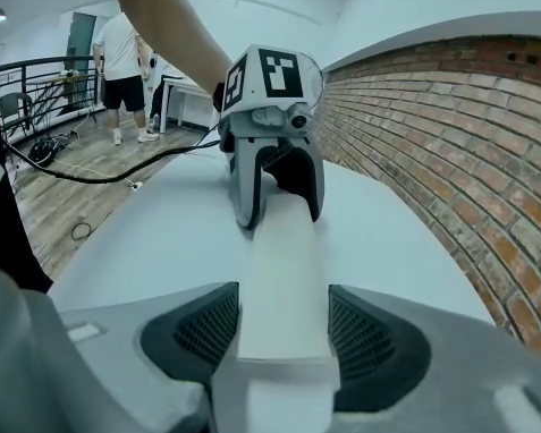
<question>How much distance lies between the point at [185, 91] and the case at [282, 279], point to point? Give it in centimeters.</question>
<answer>302.0 centimetres.</answer>
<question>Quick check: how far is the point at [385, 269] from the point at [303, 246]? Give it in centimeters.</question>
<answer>16.0 centimetres.</answer>
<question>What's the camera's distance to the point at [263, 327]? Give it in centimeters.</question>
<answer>9.3 centimetres.</answer>
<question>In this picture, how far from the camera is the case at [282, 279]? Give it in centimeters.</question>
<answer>11.1 centimetres.</answer>
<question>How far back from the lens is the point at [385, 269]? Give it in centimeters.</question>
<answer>20.5 centimetres.</answer>
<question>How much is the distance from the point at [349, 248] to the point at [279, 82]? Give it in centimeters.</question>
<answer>22.2 centimetres.</answer>
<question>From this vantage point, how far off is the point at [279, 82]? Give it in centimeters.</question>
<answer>14.7 centimetres.</answer>
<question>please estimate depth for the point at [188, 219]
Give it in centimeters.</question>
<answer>18.0 centimetres.</answer>
